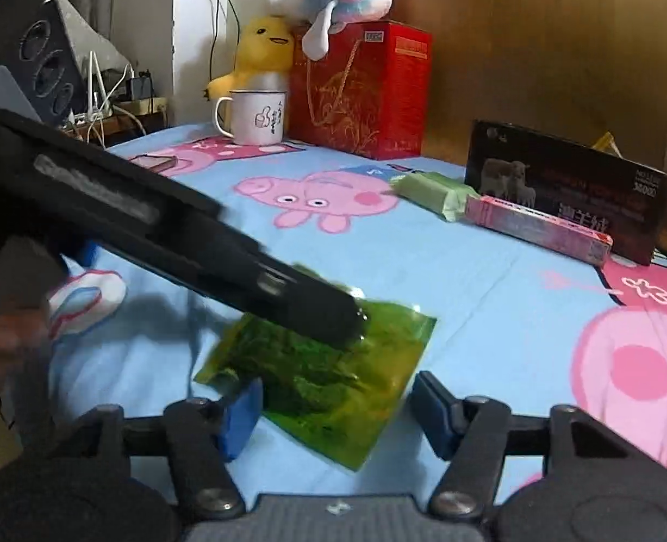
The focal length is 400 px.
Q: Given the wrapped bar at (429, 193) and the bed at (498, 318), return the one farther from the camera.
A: In this photo, of the wrapped bar at (429, 193) and the bed at (498, 318), the more distant one is the wrapped bar.
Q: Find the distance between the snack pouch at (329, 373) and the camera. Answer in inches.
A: The z-distance from the camera to the snack pouch at (329, 373) is 5.6 inches.
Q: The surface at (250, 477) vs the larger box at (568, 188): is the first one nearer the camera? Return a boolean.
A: true
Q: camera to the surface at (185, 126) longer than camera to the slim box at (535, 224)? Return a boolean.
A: true
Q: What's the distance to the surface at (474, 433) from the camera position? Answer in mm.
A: The surface at (474, 433) lies at roughly 76 millimeters from the camera.
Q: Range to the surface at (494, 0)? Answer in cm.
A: Looking through the camera, the surface at (494, 0) is about 45.1 centimeters away.
